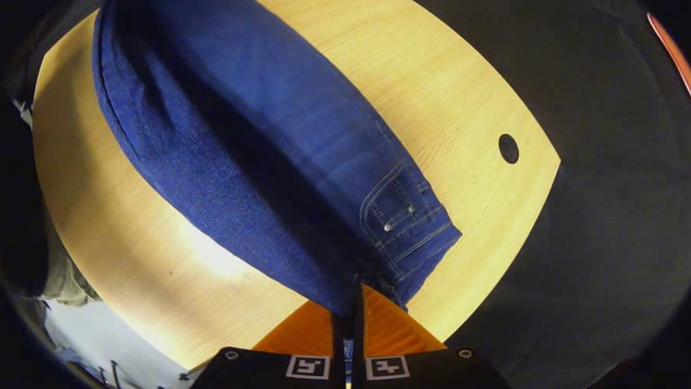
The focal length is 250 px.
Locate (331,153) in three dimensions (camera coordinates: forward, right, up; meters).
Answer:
(0.237, -0.013, 0.045)

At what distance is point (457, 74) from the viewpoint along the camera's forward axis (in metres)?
0.324

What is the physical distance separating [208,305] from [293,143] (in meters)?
0.213

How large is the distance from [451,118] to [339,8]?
0.264 meters

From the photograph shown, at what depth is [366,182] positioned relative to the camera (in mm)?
250

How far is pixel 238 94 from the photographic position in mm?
210

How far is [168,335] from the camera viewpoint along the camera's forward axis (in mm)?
190

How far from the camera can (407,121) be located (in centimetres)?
28.6

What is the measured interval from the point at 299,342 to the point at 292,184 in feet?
0.552

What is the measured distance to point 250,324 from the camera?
219 millimetres

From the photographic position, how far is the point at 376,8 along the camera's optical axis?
0.993 ft

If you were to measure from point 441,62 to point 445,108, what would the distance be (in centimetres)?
10.1

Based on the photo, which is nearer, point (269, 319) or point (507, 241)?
point (269, 319)

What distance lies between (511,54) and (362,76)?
260 millimetres

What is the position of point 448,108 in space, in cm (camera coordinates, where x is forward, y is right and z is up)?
(30.8, 14.6, 13.5)

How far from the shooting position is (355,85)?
0.273 metres

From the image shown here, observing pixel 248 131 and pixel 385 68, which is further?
pixel 385 68

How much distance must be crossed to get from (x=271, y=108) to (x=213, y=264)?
0.607 ft

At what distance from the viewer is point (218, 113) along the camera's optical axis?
0.205m

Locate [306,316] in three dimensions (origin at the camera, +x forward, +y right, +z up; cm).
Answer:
(10.7, -1.9, -6.8)
